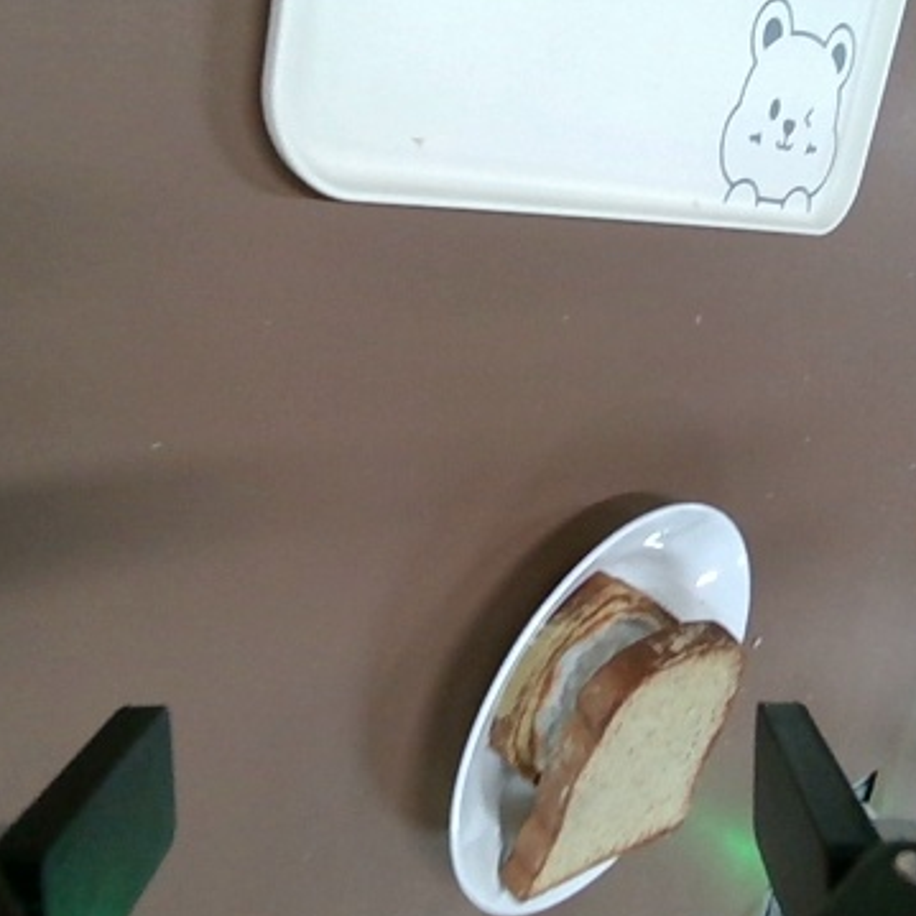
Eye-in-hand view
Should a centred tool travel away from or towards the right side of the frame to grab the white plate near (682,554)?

towards

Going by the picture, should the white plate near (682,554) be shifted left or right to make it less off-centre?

left

